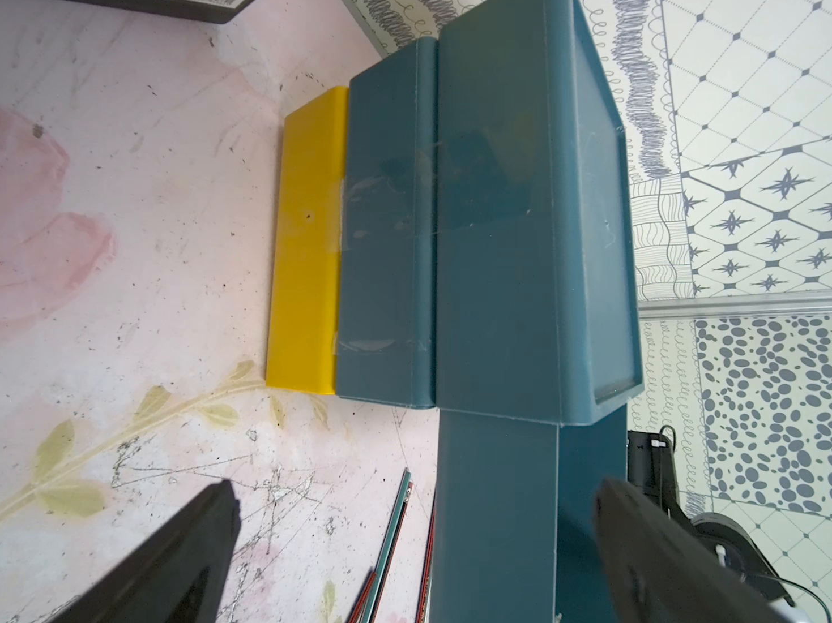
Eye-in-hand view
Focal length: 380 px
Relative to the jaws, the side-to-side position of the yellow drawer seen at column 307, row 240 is 75 mm to the left.
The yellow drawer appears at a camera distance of 265 mm.
